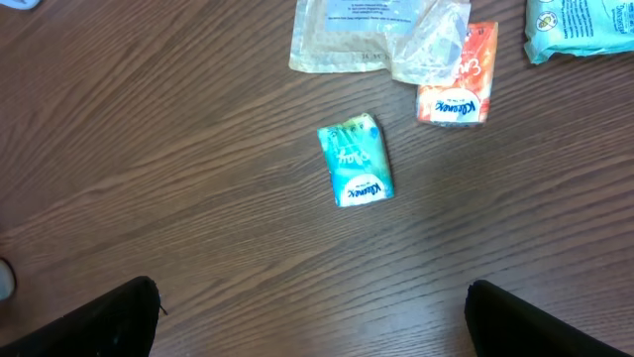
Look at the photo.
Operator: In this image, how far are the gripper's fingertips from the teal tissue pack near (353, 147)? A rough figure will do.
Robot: The gap from the gripper tips to the teal tissue pack near (353, 147) is around 19 centimeters.
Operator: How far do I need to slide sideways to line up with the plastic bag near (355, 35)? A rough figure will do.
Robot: In the left-right direction, the plastic bag near (355, 35) is displaced from the claw by 3 centimeters right.
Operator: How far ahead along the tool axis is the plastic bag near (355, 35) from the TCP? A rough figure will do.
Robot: The remaining forward travel before the fingers are even with the plastic bag near (355, 35) is 21 centimeters.
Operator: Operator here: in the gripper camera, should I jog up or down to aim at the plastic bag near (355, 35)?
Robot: From the wrist cam's viewpoint, getting the tool on the plastic bag near (355, 35) means going up.
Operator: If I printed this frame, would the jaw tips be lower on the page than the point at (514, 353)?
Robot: No.
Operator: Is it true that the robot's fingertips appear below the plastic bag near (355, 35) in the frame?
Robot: Yes.
